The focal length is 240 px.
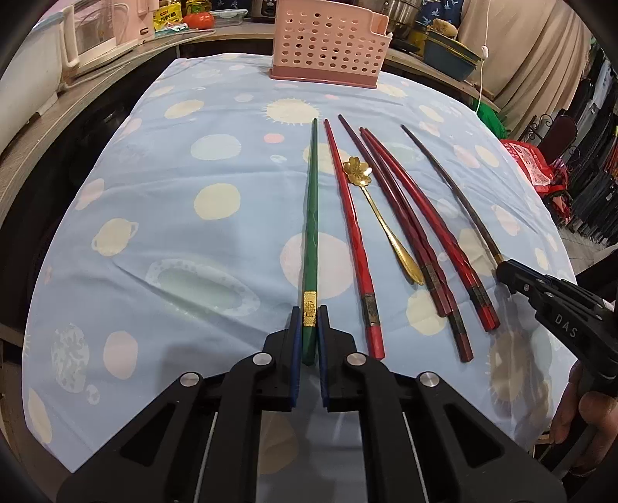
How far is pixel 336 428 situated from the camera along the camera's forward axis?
100mm

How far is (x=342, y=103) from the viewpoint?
0.891 feet

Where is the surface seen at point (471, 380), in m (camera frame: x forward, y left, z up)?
(0.119, -0.114, -0.091)

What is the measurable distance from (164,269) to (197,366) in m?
0.06

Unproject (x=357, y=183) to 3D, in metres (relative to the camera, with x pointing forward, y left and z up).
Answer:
(0.191, -0.040, 0.056)

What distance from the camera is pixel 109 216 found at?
0.14 m

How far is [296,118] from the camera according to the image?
235mm

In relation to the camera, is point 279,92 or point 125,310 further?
point 279,92

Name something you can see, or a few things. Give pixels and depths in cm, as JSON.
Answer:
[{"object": "gold spoon", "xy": [377, 209], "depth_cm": 18.1}, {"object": "bench", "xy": [162, 217], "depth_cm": 14.9}, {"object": "green chopstick", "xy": [311, 217], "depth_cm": 16.4}]

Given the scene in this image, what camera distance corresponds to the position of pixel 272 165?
0.618 ft

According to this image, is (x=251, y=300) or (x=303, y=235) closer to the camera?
(x=251, y=300)

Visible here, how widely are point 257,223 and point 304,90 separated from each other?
24.0cm

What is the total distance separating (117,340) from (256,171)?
16.2 cm

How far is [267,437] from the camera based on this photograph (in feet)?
0.31

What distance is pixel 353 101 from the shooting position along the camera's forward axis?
0.920 ft

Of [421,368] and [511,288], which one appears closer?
[421,368]

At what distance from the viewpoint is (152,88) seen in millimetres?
267

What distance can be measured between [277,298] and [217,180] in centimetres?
10.6
